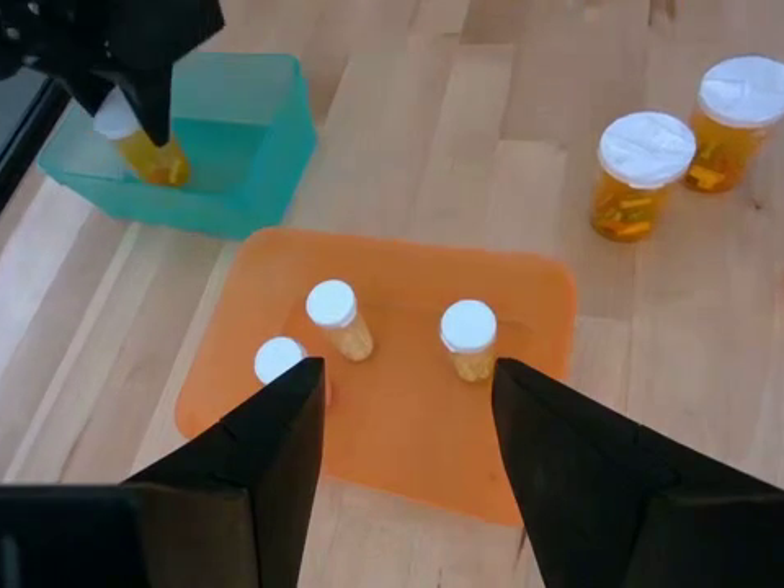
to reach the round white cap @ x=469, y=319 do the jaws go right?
yes

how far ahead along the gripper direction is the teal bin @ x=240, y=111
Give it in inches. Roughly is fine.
15 in

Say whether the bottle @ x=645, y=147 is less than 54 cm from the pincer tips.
yes

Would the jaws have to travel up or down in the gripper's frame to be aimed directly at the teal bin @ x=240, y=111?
up

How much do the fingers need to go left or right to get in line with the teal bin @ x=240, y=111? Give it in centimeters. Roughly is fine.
11 cm left

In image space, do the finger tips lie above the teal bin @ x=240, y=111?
no

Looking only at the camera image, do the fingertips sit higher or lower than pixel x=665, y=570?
higher

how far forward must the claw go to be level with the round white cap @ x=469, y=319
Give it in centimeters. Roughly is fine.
14 cm

